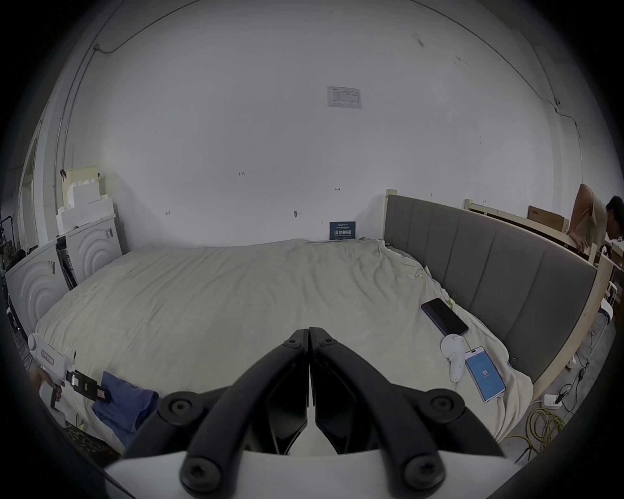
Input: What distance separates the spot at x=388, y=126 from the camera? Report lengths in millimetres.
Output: 1000
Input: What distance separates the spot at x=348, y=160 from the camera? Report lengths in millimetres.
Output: 1081
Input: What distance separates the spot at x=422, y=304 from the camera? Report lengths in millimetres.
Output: 513
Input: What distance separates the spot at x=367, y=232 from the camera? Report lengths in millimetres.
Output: 1251
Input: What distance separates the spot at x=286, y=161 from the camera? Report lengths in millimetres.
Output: 1062
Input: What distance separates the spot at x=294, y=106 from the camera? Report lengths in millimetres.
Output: 935
